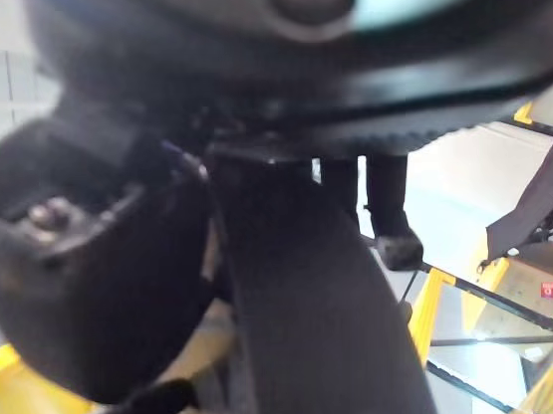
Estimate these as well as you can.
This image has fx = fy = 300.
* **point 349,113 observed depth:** 5.5 cm.
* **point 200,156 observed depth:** 6.5 cm.
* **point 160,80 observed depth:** 4.6 cm.
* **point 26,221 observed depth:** 4.1 cm.
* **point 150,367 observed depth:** 5.6 cm.
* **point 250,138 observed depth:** 6.2 cm.
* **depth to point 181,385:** 7.5 cm.
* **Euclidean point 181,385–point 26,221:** 5.6 cm.
